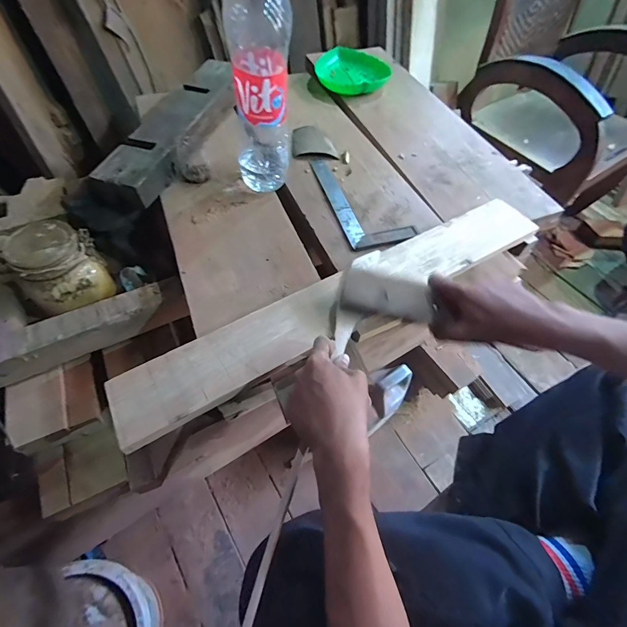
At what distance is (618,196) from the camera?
1658mm

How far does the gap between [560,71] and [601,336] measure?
107.8 cm

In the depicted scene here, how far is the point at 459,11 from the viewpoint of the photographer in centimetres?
148.0

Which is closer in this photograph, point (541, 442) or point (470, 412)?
point (541, 442)

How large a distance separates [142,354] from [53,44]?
28.25 inches

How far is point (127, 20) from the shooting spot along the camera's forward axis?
771mm

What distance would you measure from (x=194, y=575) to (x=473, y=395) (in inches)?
36.98

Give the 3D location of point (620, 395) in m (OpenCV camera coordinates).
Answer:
(0.383, 0.102, 0.439)

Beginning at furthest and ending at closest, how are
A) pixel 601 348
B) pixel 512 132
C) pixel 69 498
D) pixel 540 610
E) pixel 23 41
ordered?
pixel 512 132 → pixel 23 41 → pixel 69 498 → pixel 540 610 → pixel 601 348

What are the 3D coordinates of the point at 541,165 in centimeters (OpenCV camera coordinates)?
(76.5, -49.6, 118.2)

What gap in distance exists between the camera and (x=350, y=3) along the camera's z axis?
3.534 ft

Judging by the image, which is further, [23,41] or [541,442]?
[23,41]

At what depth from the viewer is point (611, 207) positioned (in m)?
1.611

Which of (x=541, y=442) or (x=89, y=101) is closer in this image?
(x=541, y=442)

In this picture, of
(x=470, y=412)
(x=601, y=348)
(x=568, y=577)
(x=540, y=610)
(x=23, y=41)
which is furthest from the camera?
(x=470, y=412)

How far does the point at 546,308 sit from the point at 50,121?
1.057 metres

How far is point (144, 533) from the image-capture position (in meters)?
0.902

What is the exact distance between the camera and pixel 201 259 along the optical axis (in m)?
0.525

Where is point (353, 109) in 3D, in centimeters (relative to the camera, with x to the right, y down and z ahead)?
(9.0, -46.2, 80.0)

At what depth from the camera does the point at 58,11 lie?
2.373 ft

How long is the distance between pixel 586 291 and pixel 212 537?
155.5cm

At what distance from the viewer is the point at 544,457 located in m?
0.456

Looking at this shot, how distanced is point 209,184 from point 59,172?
1.604 ft
